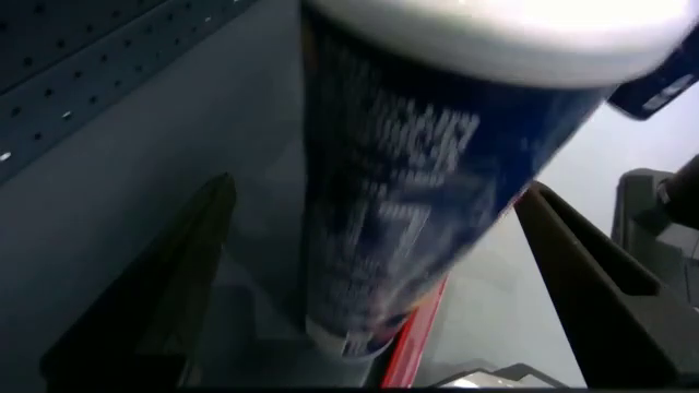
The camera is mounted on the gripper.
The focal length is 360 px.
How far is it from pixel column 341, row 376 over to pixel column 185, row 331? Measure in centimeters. 13.4 cm
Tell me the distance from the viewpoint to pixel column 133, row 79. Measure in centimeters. 31.2 cm
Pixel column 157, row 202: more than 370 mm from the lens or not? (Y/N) N
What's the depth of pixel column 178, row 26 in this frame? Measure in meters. 0.336 m
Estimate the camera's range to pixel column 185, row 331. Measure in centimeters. 8.5 cm
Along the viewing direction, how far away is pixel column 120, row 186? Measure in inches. 10.0 in
